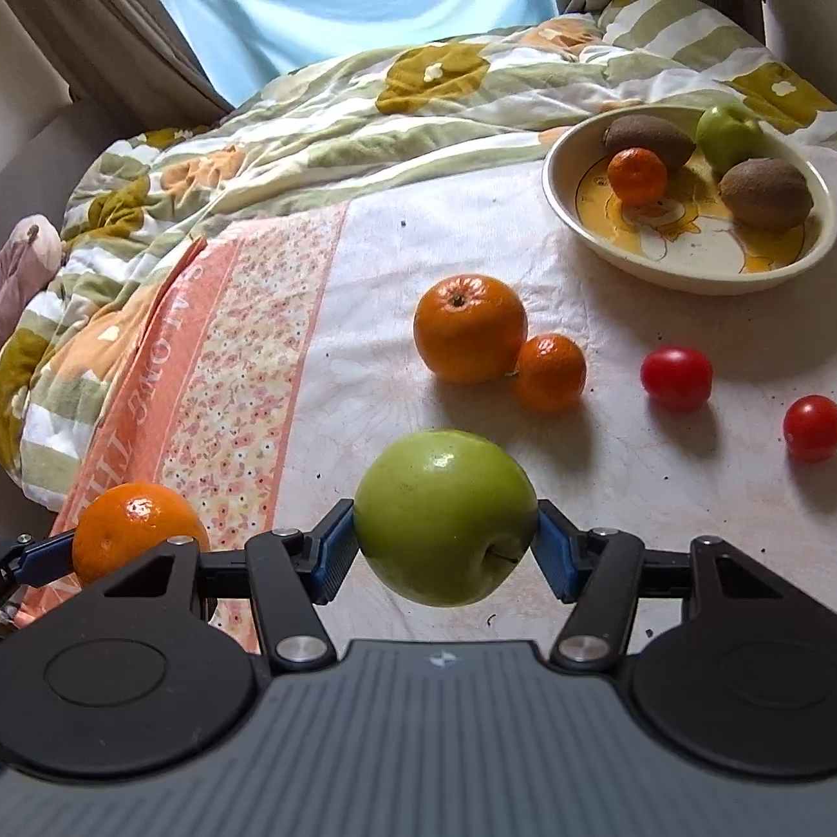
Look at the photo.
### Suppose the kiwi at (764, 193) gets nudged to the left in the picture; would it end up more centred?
Yes

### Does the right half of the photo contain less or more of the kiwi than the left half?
More

